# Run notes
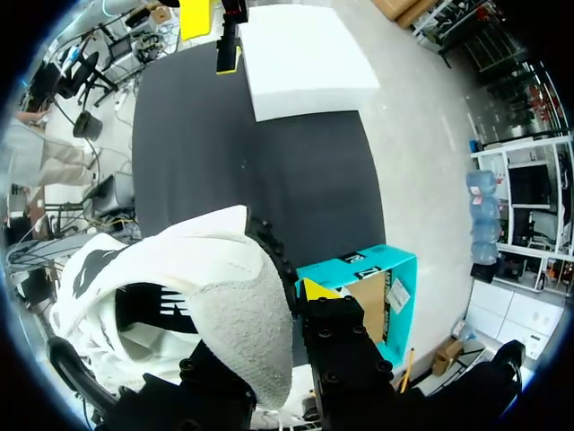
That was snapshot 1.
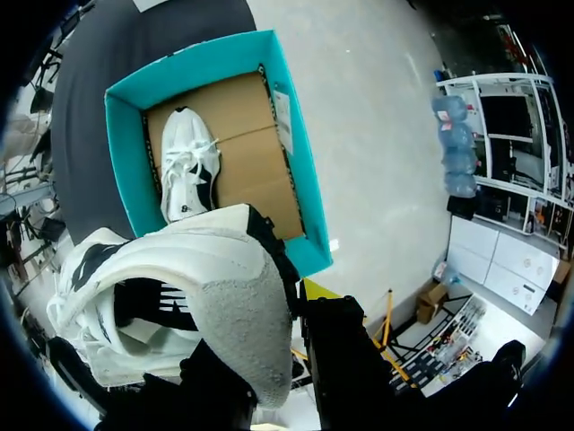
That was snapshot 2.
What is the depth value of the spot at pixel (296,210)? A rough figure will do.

17 inches

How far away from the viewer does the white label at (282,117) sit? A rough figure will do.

12 inches

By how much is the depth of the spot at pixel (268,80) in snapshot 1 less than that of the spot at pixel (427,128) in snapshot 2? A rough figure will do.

44 inches

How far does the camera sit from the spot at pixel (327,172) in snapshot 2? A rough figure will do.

50 inches

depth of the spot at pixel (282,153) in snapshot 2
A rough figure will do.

15 inches

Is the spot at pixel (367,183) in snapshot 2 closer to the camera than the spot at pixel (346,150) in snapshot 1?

Nope

